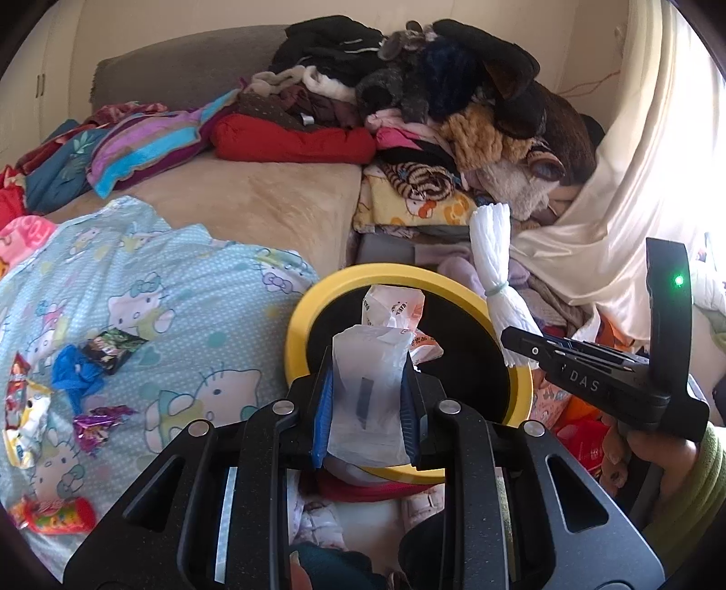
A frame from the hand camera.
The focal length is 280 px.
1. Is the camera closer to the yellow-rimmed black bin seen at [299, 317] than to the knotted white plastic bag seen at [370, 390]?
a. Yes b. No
b
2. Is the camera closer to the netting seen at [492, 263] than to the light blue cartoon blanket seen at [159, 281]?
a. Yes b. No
a
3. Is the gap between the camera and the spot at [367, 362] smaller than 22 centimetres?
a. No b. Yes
b
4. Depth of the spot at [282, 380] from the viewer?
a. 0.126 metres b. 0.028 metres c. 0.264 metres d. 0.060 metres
c
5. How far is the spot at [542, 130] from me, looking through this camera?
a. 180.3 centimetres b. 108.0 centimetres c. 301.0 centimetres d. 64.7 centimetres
d
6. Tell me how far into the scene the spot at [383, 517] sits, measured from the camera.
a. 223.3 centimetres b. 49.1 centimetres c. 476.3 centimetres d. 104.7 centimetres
b
